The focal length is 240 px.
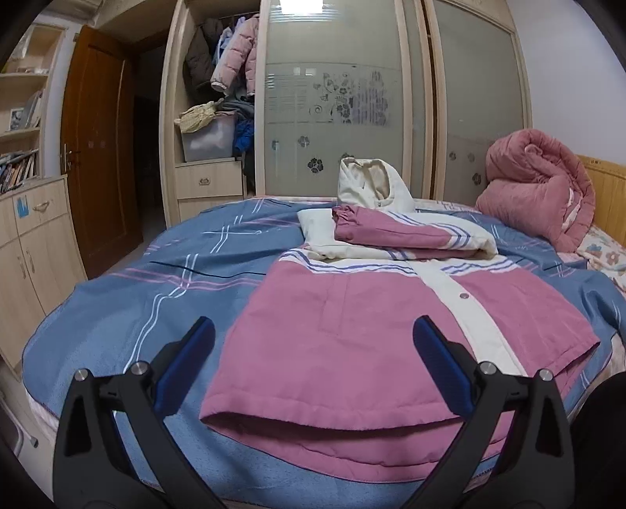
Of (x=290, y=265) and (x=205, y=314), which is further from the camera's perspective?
(x=290, y=265)

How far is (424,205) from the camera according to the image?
3.466ft

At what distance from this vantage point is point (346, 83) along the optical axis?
3.348 ft

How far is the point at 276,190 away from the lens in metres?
1.228

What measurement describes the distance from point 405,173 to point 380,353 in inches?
46.80

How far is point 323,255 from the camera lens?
17.51 inches

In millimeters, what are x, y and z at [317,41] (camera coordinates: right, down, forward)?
(16, -1094, 920)

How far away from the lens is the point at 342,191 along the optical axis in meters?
0.752

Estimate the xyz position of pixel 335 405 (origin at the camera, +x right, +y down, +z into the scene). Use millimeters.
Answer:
(16, 113, 146)

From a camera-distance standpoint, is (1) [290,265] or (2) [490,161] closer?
(1) [290,265]

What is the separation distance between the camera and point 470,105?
1.019m

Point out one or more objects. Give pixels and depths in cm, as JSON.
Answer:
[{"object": "bed", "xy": [117, 313], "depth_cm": 24.8}]

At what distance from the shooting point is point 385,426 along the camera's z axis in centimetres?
13.4

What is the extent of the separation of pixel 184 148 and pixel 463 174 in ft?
5.465

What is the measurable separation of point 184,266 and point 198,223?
0.338m

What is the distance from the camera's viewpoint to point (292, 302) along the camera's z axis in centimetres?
25.7

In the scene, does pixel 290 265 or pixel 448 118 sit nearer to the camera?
pixel 290 265

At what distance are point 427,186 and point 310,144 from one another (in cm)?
69.8
